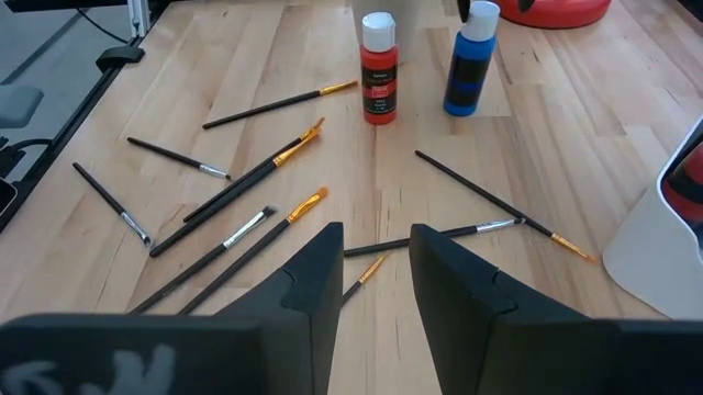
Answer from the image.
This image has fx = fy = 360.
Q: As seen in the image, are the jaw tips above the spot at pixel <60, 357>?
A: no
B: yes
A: B
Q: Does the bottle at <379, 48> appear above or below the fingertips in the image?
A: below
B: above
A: B
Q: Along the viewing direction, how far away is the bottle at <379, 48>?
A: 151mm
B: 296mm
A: B
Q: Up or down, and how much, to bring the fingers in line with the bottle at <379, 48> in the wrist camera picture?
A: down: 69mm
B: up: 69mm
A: B
